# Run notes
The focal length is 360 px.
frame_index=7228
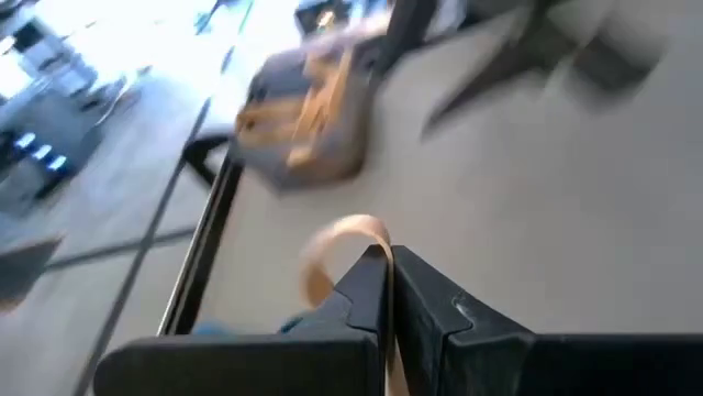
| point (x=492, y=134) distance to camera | 0.37 meters. |
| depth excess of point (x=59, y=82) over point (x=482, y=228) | 2.94 meters. |
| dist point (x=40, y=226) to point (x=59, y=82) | 1.56 meters. |
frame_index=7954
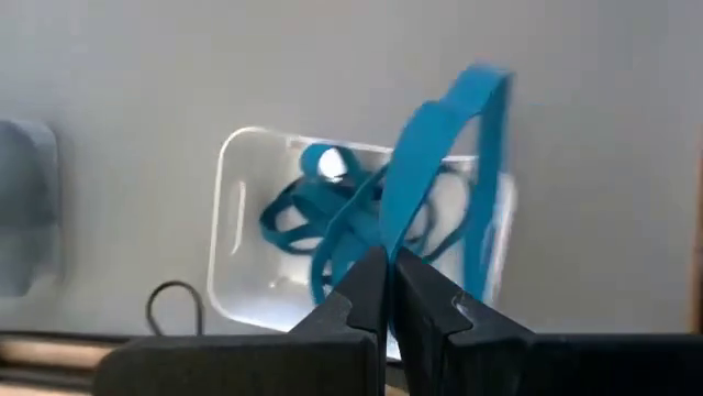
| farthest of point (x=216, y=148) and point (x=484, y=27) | Point (x=216, y=148). |
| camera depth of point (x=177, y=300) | 0.36 meters. |
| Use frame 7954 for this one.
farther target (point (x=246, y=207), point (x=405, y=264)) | Point (x=246, y=207). |
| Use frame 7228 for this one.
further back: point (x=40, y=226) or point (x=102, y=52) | Point (x=102, y=52). |
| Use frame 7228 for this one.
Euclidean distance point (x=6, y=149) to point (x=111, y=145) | 0.65 meters. |
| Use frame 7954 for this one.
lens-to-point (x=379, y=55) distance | 0.30 meters. |
